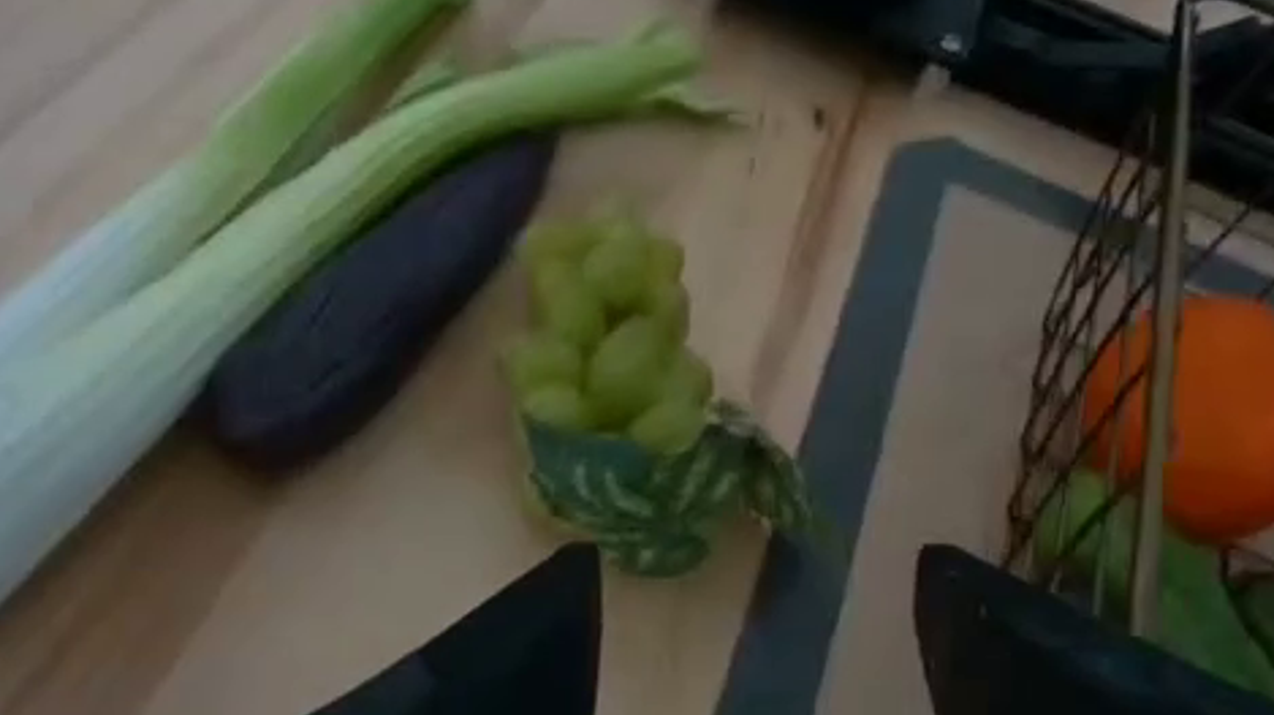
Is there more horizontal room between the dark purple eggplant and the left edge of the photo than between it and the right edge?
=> no
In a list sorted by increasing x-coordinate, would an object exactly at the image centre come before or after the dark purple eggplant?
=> after
